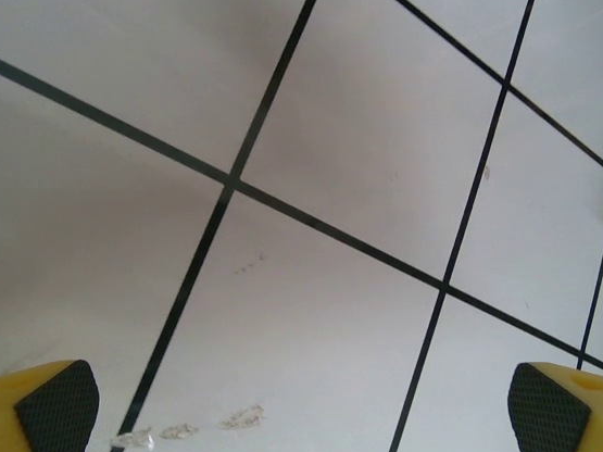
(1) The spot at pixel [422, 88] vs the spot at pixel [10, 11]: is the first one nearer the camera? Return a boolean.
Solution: False
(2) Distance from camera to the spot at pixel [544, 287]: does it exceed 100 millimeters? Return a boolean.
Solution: True
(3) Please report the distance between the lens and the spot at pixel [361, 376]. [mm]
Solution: 162 millimeters.
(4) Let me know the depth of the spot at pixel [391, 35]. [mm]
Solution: 172 millimeters.
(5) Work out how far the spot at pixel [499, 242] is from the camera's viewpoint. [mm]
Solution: 195 millimeters.
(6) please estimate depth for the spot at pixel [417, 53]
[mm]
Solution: 178 millimeters.
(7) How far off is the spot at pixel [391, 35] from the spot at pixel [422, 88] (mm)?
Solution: 25 millimeters.
